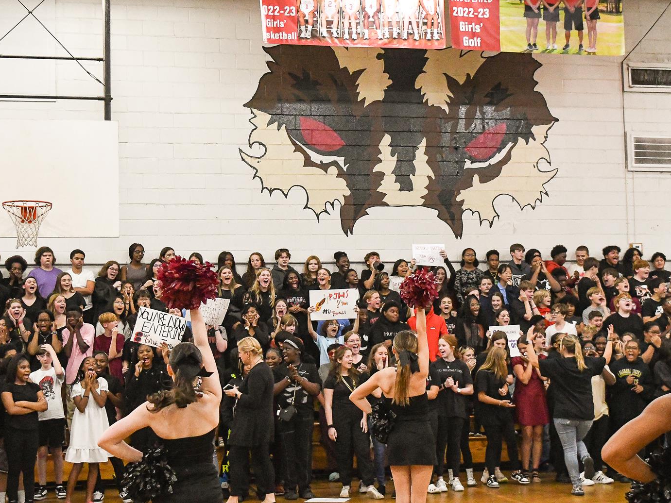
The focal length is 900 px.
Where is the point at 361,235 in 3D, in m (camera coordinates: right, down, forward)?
(0.42, -0.26, 14.53)

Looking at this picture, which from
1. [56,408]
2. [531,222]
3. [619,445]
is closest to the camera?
[619,445]

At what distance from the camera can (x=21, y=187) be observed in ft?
37.2

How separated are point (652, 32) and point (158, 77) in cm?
860

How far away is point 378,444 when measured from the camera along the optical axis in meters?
10.4

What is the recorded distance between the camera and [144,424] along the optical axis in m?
4.07

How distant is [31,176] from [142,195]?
265 cm

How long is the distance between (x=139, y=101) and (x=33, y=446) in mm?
6331

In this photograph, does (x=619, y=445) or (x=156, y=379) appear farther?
(x=156, y=379)

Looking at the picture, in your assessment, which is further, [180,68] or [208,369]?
[180,68]

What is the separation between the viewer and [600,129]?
15.4 meters

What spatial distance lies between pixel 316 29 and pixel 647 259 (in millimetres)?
6861

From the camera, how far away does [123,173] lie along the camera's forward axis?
13.9m

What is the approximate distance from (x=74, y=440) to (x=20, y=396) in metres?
0.77

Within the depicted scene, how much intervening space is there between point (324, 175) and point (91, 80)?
12.6 ft

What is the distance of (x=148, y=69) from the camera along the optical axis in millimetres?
14098

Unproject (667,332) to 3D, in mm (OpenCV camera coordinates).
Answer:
(4308, 1055, 11528)

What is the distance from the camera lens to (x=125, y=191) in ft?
45.5

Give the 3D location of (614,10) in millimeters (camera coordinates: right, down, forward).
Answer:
(4434, -3830, 14171)

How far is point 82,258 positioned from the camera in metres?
12.8

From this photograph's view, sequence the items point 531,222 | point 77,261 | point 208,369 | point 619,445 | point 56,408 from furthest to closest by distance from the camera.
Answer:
point 531,222 > point 77,261 > point 56,408 > point 208,369 > point 619,445

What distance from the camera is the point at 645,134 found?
15516mm

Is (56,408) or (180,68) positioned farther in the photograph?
(180,68)
